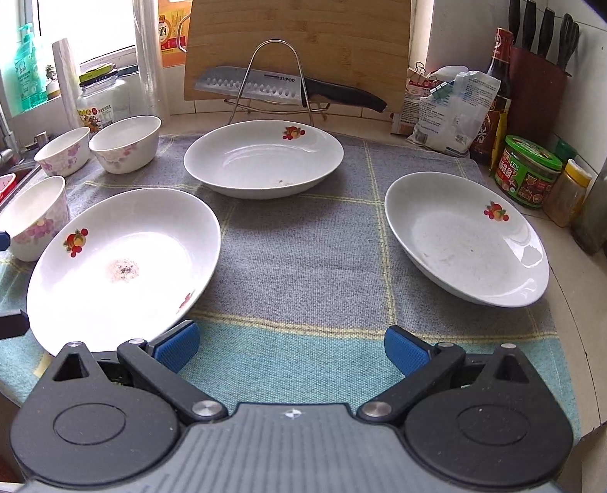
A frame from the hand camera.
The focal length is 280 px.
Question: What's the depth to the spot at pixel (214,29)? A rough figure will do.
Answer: The distance from the camera to the spot at pixel (214,29) is 349 millimetres.

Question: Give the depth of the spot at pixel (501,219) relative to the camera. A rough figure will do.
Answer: The spot at pixel (501,219) has a depth from the camera of 271 millimetres.

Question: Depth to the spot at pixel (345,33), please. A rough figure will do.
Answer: From the viewpoint of this photo, the spot at pixel (345,33) is 348 millimetres away.

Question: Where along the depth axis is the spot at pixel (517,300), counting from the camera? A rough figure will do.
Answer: The camera sees the spot at pixel (517,300) at a depth of 176 millimetres.

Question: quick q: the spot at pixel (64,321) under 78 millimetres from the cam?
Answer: No

